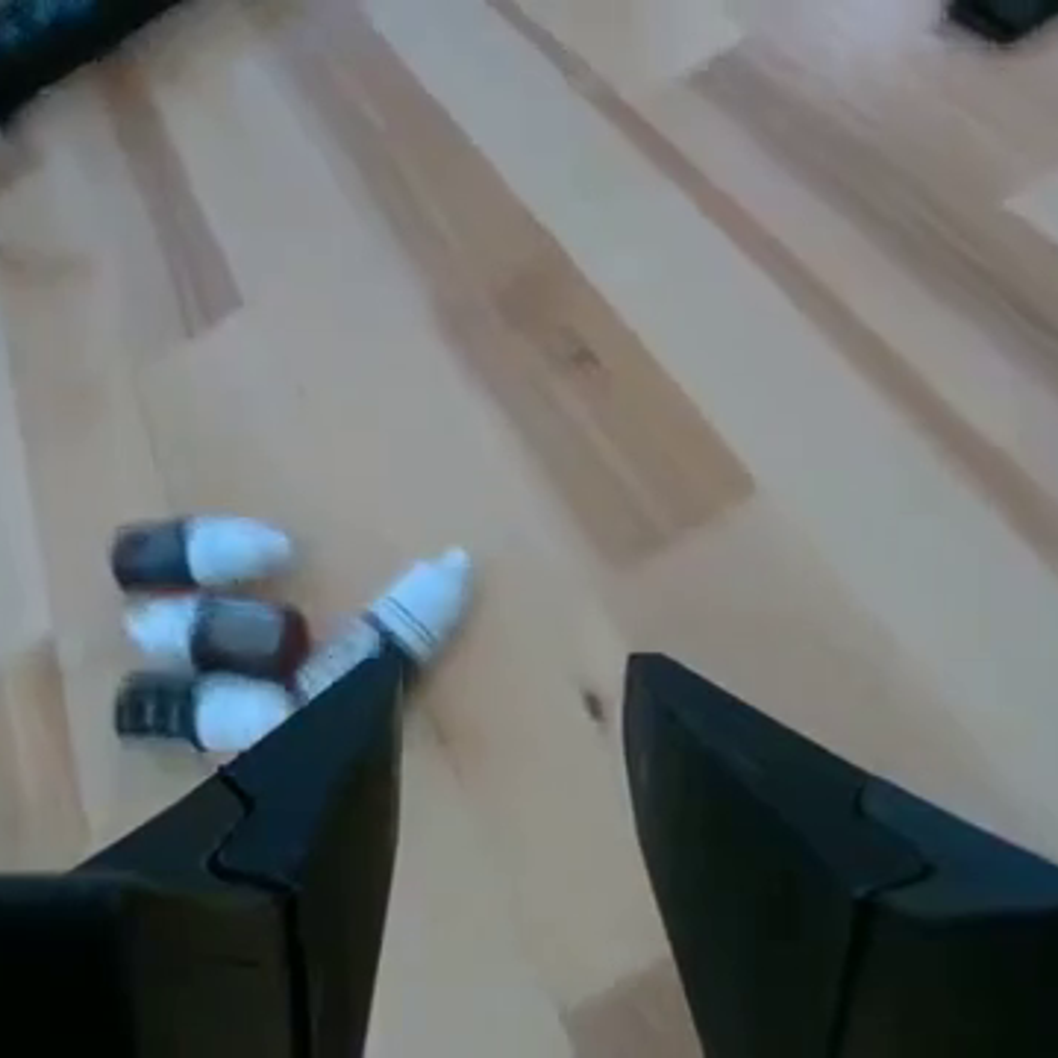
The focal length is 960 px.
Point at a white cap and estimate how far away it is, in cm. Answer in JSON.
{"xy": [415, 612], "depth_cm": 21.1}
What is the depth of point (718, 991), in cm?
8.0
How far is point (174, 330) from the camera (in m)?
0.316
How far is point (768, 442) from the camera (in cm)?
21.7
